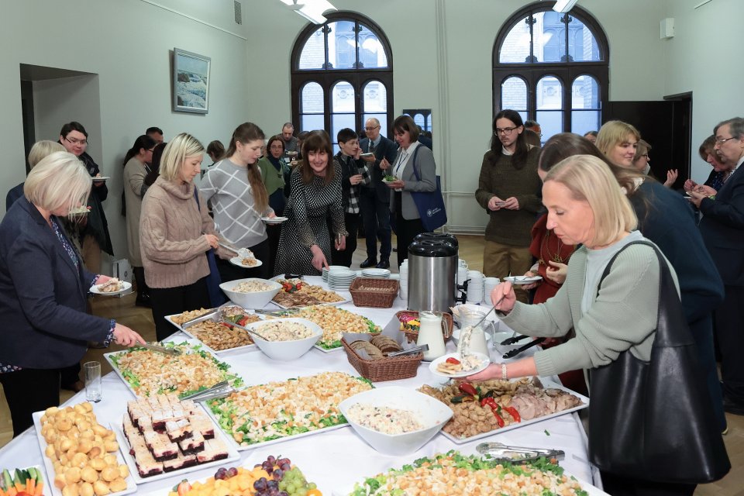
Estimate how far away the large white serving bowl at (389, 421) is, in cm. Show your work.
Edge pixels: (340, 412), (453, 412)
Actual size ~ 28.5 cm
Size in the image = 453 - 340 = 113 px
Focal length ~ 660 px
Depth = focal length * actual size / size in the image = 660 * 28.5 / 113 = 166.5 cm
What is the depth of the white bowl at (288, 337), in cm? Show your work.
Edge pixels: (248, 334), (322, 334)
Actual size ~ 24.6 cm
Size in the image = 322 - 248 = 74 px
Depth = focal length * actual size / size in the image = 660 * 24.6 / 74 = 219.4 cm
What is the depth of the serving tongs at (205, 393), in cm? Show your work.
Edge pixels: (181, 400), (228, 381)
Actual size ~ 14.2 cm
Size in the image = sqrt((228 - 181)**2 + (400 - 381)**2) = 51 px
Depth = focal length * actual size / size in the image = 660 * 14.2 / 51 = 183.8 cm
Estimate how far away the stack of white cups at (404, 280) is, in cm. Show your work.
Edge pixels: (404, 259), (404, 300)
Actual size ~ 18.9 cm
Size in the image = 300 - 259 = 41 px
Depth = focal length * actual size / size in the image = 660 * 18.9 / 41 = 304.2 cm
